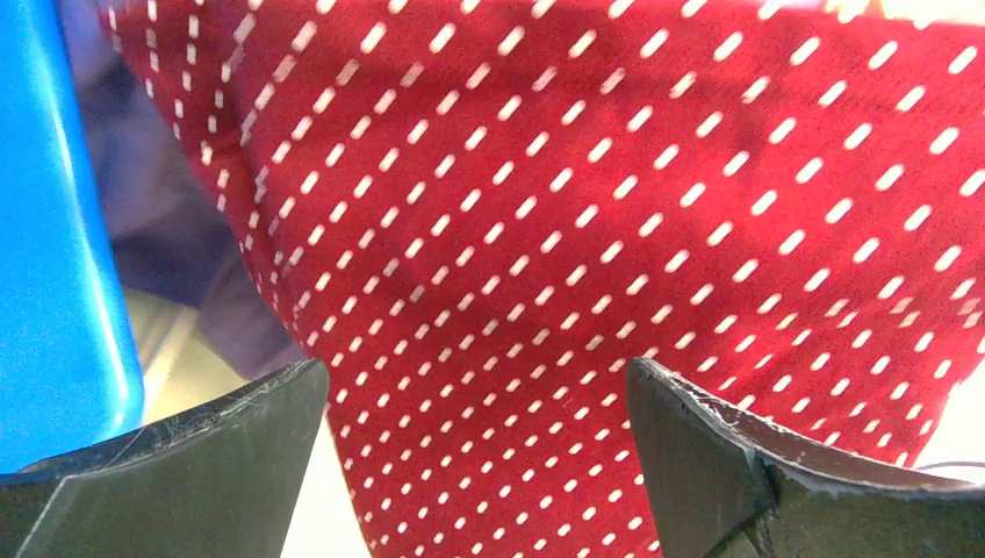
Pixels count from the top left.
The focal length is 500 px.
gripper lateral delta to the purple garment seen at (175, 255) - left: 0.221 metres
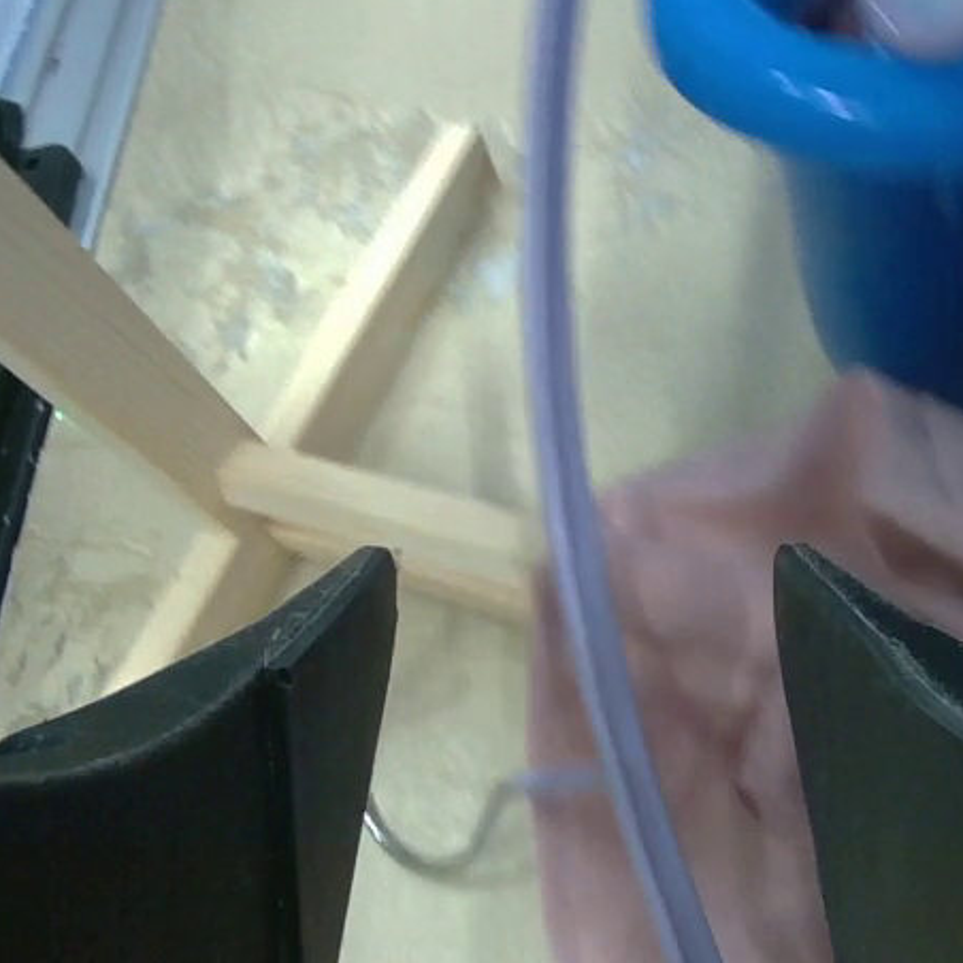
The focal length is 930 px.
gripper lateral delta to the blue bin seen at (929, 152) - right: 0.047 metres
